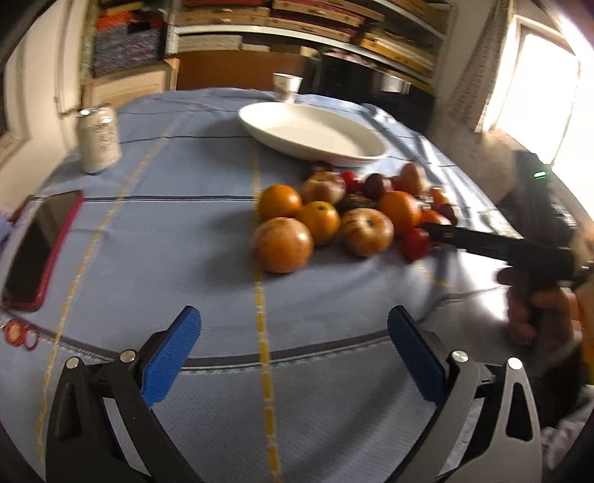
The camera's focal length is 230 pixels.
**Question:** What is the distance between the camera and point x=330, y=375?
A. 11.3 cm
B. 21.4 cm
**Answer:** A

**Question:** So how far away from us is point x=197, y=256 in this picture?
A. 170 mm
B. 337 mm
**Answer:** A

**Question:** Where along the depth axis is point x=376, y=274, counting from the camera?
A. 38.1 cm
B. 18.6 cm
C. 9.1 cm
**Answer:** B

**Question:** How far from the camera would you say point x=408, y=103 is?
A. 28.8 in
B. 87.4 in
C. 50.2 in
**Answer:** C

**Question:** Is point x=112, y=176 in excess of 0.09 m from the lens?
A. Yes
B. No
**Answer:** A

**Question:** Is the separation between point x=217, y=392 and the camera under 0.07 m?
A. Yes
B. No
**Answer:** B

